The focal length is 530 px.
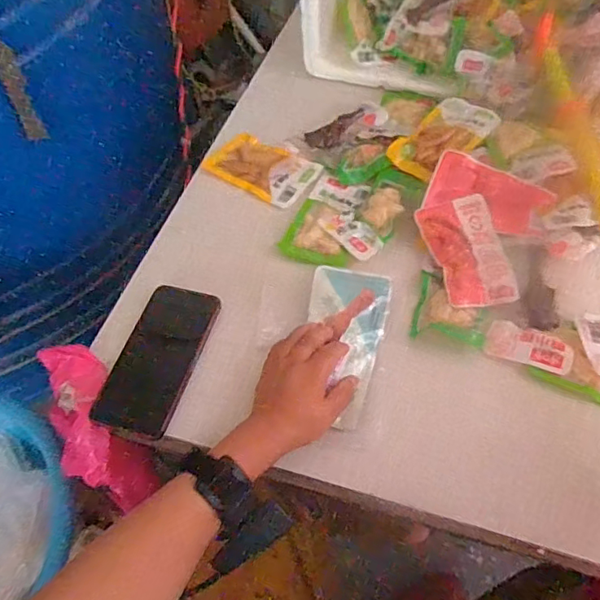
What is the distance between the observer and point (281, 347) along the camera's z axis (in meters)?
0.512

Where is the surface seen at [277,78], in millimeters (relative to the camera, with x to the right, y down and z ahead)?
(-33, -326, 801)

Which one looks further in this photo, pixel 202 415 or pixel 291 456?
pixel 202 415

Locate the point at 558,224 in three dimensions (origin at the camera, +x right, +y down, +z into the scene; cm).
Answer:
(28.2, -8.2, 57.9)

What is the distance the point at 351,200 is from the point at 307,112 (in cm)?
19.6

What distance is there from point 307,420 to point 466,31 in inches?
22.21

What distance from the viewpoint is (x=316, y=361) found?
0.476 metres

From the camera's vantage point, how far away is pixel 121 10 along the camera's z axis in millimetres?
806

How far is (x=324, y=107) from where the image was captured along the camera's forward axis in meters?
0.775

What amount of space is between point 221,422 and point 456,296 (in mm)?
266

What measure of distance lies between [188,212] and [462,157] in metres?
0.327

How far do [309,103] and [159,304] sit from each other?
390mm

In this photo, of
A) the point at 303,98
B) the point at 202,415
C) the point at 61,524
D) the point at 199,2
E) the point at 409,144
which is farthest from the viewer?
the point at 199,2

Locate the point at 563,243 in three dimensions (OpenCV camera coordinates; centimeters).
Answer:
(28.4, -6.1, 56.9)

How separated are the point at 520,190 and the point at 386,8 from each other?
0.360 metres

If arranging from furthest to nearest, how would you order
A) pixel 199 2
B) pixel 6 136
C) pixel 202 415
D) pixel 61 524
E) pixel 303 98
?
1. pixel 199 2
2. pixel 303 98
3. pixel 6 136
4. pixel 61 524
5. pixel 202 415

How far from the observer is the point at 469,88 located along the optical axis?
0.698 m

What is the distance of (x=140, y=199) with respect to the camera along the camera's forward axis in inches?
38.28

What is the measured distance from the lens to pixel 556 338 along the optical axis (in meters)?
0.514

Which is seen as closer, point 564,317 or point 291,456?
point 291,456

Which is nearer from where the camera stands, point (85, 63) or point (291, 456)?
point (291, 456)

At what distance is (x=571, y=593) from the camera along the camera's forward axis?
48.2cm

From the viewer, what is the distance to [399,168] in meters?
0.635
